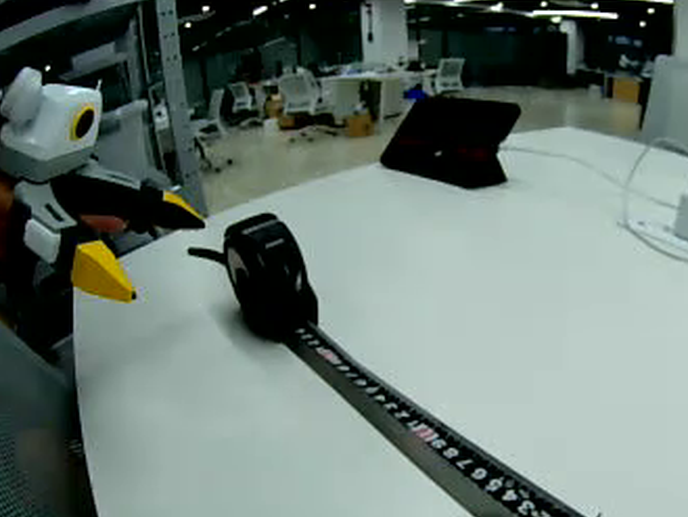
Query: Between the blade located at <423, 440> and point <515, 88>, what's the distance?
Result: 592.3 cm
Query: Tell me the distance from the camera to the blade located at <423, 440>.
Result: 21.0 cm
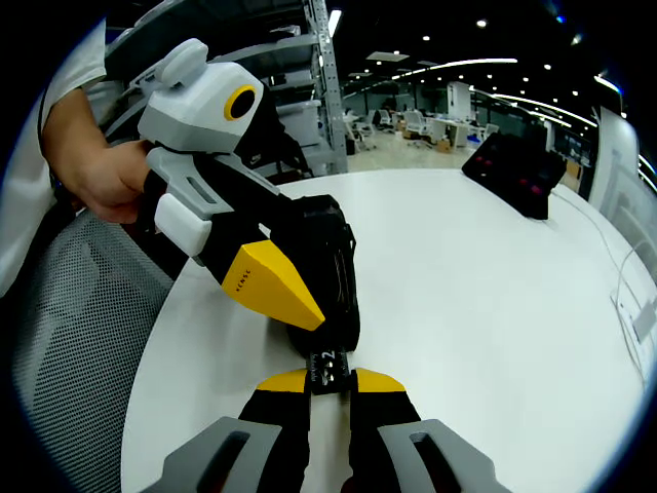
Query: Between the blade located at <331, 368> and point <194, 271>, what's the distance?
Result: 21.3 cm
Query: Tell me the distance from the camera to the blade located at <331, 368>.
Result: 11.1 cm
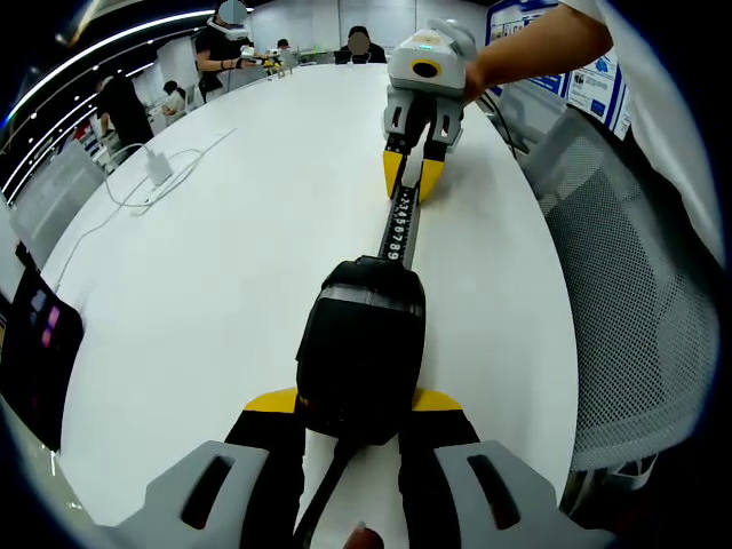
Query: Between the blade located at <399, 228> and point <324, 193>, what's the distance?
Result: 10.0 cm
Query: Tell me the distance from the camera to the blade located at <399, 228>.
Result: 20.8 cm
